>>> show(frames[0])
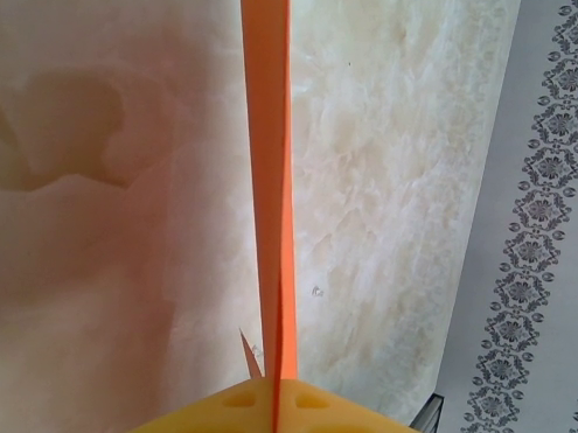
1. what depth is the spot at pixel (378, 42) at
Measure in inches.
9.5
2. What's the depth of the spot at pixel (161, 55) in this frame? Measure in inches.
4.8
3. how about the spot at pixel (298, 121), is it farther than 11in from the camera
No.
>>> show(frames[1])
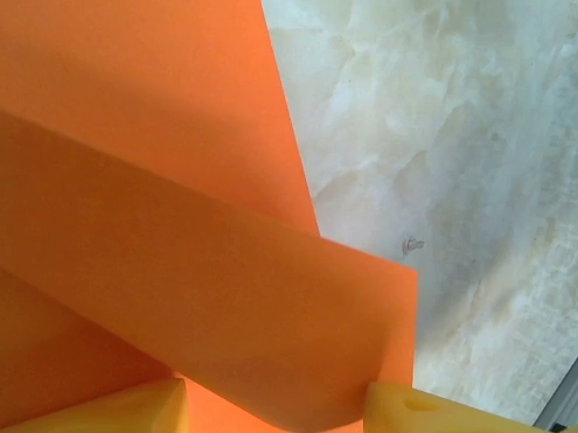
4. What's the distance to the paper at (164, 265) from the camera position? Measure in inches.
3.0
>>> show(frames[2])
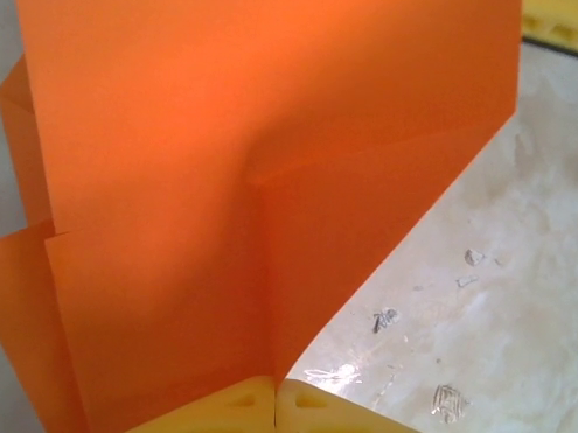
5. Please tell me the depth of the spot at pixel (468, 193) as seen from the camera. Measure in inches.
7.3
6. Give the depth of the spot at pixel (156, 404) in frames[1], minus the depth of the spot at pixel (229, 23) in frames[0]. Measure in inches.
-2.6
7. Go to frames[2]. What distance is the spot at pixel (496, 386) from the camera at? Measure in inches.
7.2
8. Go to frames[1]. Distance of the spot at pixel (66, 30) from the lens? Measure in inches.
2.5
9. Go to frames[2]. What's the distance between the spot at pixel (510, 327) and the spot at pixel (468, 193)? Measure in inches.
2.3
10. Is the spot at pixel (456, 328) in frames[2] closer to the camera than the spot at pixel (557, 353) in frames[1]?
Yes.
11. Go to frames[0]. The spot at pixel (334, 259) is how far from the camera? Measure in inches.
9.7
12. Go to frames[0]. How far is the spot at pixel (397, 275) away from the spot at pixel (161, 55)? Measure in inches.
10.9
